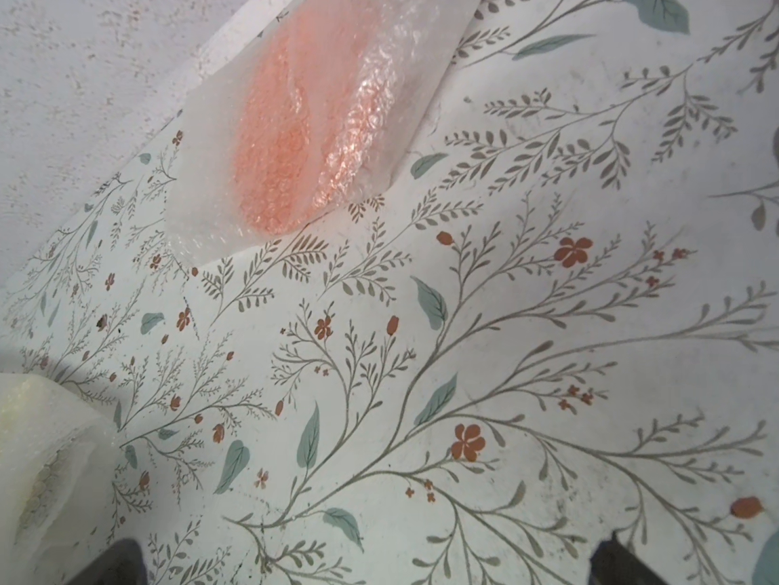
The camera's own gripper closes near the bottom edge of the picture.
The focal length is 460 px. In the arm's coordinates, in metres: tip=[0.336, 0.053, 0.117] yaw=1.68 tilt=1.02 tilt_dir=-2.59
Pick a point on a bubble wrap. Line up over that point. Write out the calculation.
Bubble wrap: pixel (300, 125)
Going straight down, the gripper lands at: (528, 553)
Offset right in the image ≈ -0.096 m
Offset up in the image ≈ 0.217 m
Image right, in the arm's axes = (cos(yaw), sin(yaw)) = (cos(1.68), sin(1.68)) = (-0.109, 0.994)
Image up, in the arm's axes = (-sin(yaw), cos(yaw)) = (-0.994, -0.109)
Move = offset right × image right + offset up × image up = -0.096 × (-0.109, 0.994) + 0.217 × (-0.994, -0.109) = (-0.205, -0.119) m
New position = tip + move = (0.336, 0.053) + (-0.205, -0.119) = (0.131, -0.066) m
Distance to move = √((-0.205)² + (-0.119)²) = 0.237 m
Lined up to begin with (within 0.02 m)? 0.237 ≥ 0.02, so no
